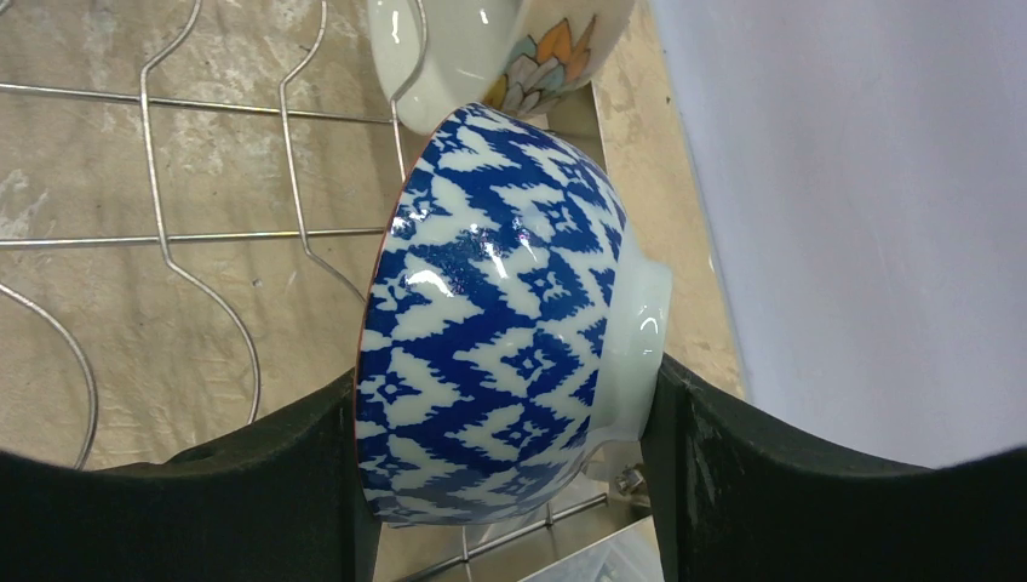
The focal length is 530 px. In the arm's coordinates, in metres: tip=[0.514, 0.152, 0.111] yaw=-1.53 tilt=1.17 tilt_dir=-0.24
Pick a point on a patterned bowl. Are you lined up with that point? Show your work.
Patterned bowl: at (518, 297)
Where the gripper would land if it went straight down: (517, 353)
Gap right in the picture ≈ -0.033 m
Gap up in the picture ≈ 0.004 m
Picture right, in the arm's axes = (cos(yaw), sin(yaw)) = (cos(-1.53), sin(-1.53)) = (0.041, -0.999)
Picture up, in the arm's axes = (-sin(yaw), cos(yaw)) = (0.999, 0.041)
Move = gap right × picture right + gap up × picture up = -0.033 × (0.041, -0.999) + 0.004 × (0.999, 0.041) = (0.003, 0.033) m
Goal = tip + move = (0.514, 0.152) + (0.003, 0.033) = (0.517, 0.185) m
Distance to move = √(0.003² + 0.033²) = 0.033 m
Lined up (within 0.02 m)? 0.033 ≥ 0.02, so no
